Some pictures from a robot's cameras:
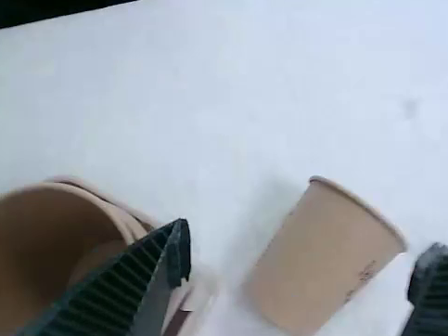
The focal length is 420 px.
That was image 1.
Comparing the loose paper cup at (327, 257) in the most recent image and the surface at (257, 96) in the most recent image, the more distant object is the surface at (257, 96) in the most recent image.
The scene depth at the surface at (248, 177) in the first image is 32 centimetres.
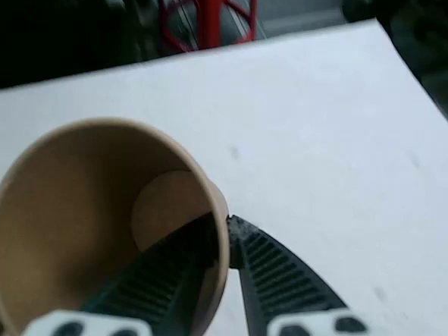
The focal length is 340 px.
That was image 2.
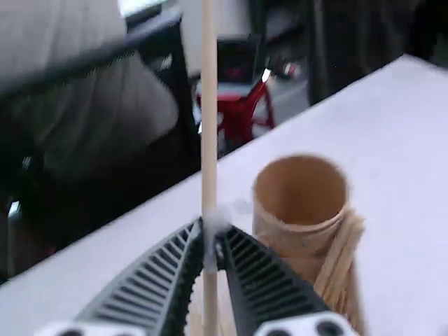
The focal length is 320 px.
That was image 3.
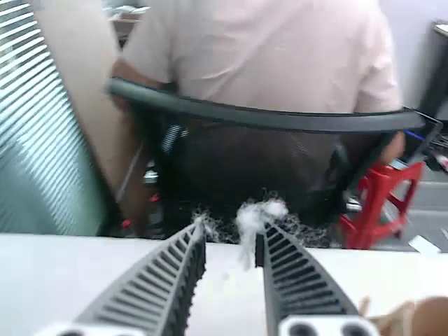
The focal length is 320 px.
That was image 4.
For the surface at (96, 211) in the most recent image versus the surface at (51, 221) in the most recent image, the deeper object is the surface at (96, 211) in the most recent image.
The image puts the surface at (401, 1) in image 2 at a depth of 138 centimetres.
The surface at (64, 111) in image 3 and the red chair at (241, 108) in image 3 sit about 72 centimetres from each other.
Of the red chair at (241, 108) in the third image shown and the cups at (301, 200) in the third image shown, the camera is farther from the red chair.
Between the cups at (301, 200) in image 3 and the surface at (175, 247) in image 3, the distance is 20 centimetres.
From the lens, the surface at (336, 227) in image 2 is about 38 centimetres away.
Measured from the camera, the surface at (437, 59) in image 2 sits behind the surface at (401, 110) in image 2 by 92 centimetres.
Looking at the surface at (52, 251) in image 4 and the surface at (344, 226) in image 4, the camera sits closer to the surface at (52, 251) in image 4.
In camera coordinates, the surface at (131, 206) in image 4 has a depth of 124 centimetres.
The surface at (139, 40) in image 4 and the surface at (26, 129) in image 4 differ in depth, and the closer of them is the surface at (139, 40) in image 4.
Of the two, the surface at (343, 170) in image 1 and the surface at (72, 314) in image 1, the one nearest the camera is the surface at (72, 314) in image 1.
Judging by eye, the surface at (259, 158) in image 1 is 33 centimetres from the camera.
